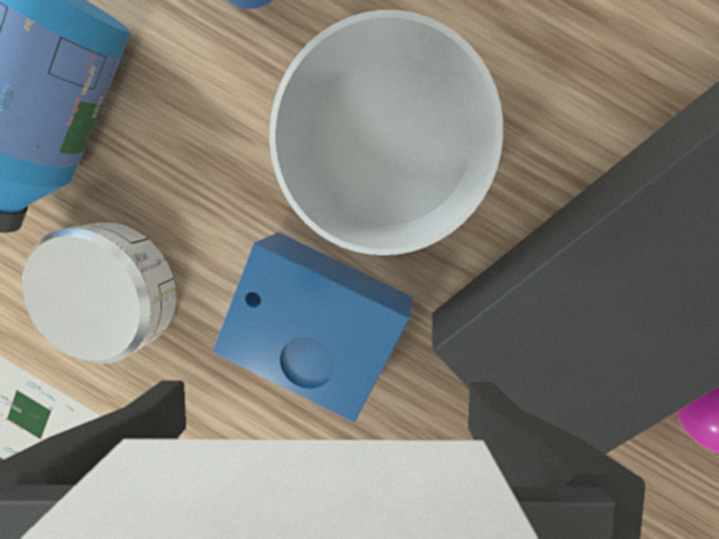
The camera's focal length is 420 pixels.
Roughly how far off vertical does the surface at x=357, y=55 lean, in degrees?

16

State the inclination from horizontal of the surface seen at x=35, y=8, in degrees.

26

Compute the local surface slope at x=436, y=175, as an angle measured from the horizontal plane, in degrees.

0

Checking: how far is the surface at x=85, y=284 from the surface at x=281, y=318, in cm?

12

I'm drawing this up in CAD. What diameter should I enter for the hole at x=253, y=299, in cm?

1

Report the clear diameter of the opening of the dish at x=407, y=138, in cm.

10

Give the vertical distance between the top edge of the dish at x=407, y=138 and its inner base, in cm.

4

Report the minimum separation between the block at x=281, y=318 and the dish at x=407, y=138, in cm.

2

